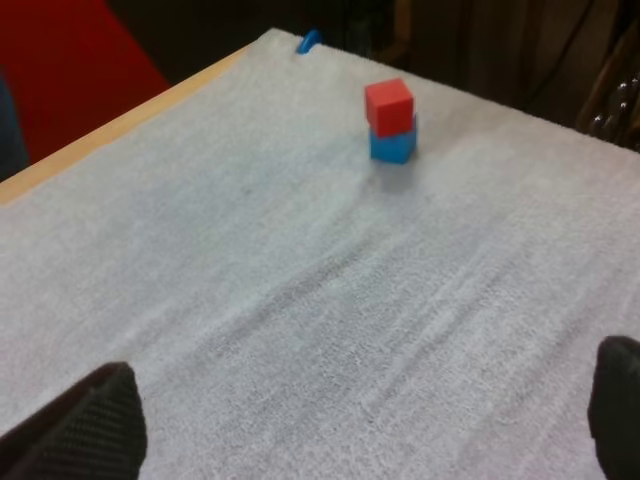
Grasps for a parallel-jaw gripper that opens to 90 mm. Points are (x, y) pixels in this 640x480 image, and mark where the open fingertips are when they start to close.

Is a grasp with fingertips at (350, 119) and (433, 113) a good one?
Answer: Yes

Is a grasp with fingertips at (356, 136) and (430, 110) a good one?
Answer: Yes

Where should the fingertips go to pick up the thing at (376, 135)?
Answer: [[358, 125], [426, 116]]

